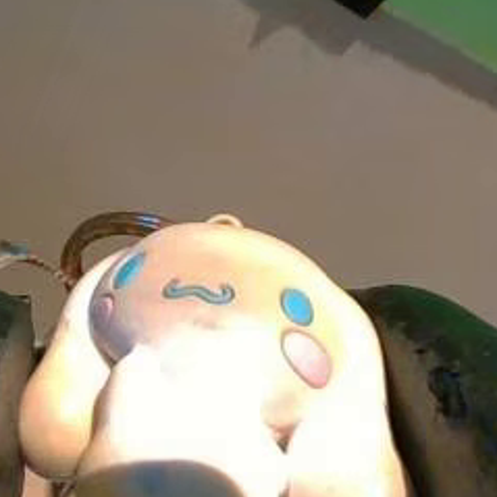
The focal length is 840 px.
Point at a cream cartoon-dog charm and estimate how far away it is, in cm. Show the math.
Pixel: (206, 385)
Endpoints: (31, 466), (381, 366)
Apparent size = √((381 - 31)² + (466 - 366)²) = 364 px
Actual size ≈ 3.5 cm
Distance from the camera = focal length · actual size / apparent size = 840 · 3.5 / 364 = 8.1 cm
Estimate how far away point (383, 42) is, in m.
0.443
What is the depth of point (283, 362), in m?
0.078
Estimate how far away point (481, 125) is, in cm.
43.5
